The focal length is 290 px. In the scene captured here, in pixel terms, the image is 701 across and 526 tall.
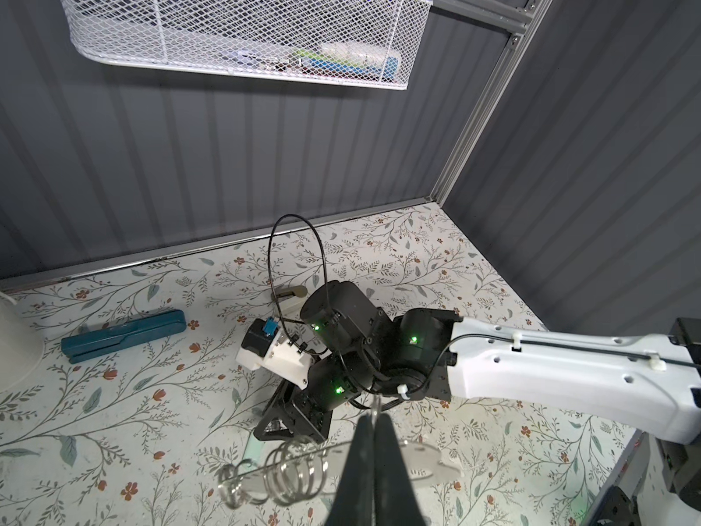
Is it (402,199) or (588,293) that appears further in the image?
(402,199)

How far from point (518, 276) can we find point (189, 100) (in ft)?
2.71

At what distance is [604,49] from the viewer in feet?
1.74

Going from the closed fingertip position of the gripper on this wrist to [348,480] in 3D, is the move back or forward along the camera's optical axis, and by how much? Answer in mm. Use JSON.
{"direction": "back", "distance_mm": 26}

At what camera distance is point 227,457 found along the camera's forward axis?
0.42 meters

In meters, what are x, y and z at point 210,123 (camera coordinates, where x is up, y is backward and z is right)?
(0.210, -0.493, -0.223)

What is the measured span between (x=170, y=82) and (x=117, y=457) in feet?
1.54

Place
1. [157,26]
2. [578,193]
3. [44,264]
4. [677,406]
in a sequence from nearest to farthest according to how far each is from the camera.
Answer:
[677,406]
[157,26]
[44,264]
[578,193]

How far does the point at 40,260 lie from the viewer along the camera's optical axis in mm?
529

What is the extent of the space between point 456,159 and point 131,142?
2.494 feet

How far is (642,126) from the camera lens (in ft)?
1.67

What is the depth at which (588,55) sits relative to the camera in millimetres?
553

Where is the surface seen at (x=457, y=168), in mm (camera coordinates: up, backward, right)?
(266, -866, 326)

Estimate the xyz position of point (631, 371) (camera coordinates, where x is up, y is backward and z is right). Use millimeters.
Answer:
(-82, -222, 229)

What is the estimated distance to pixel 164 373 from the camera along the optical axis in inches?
18.28

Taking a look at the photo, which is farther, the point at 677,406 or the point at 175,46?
the point at 175,46

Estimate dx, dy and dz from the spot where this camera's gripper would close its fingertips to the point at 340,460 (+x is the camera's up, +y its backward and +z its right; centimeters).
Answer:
(-11.3, -17.0, -1.4)

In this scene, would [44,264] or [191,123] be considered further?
[44,264]

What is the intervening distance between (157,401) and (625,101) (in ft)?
3.04

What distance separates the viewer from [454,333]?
299 mm

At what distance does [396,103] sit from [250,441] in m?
0.64

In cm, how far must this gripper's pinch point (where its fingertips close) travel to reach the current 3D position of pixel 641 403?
25.9

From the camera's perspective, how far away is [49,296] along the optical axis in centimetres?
49.6

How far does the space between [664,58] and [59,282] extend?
3.528ft

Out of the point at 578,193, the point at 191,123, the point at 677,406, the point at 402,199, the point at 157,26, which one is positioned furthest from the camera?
the point at 402,199

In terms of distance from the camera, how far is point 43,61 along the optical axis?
0.36 m

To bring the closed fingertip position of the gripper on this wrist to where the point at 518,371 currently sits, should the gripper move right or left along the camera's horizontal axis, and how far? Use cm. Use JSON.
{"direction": "right", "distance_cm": 14.7}
